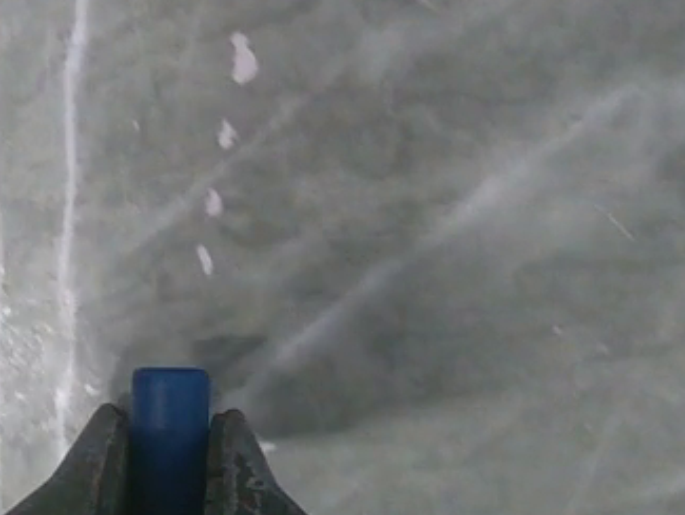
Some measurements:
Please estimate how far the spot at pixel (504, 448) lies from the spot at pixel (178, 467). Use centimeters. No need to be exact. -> about 6 centimetres
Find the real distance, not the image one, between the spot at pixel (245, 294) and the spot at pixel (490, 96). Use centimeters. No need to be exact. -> about 5 centimetres
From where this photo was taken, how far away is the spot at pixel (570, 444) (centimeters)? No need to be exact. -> about 16 centimetres
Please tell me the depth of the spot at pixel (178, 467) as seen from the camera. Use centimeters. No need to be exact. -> about 12 centimetres
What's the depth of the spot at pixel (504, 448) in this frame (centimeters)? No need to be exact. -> about 16 centimetres
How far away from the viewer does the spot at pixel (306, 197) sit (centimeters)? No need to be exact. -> about 14 centimetres
